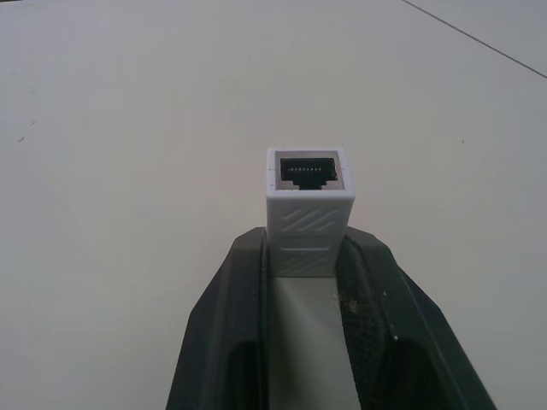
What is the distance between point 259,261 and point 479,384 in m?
0.045

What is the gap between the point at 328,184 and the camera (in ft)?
0.255

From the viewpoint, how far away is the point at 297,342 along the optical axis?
0.088 metres

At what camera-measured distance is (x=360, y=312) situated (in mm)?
69

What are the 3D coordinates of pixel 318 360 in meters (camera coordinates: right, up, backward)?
(0.011, -0.039, -0.084)

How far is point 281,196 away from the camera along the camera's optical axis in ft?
0.250

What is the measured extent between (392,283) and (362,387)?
0.023 metres

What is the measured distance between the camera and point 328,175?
0.081 m

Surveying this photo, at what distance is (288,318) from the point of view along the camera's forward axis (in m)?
0.091

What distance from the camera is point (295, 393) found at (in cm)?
8.2

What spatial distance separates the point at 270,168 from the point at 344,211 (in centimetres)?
2.0

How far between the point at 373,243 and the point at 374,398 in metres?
0.032

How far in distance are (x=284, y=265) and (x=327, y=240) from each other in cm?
1.5

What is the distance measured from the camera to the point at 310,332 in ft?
0.290

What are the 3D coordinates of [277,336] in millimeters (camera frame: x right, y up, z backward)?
(1, -35, -89)

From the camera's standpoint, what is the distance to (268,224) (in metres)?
0.083

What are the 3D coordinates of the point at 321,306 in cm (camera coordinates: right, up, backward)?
(1.3, -2.7, -9.2)

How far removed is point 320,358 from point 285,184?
0.147 ft
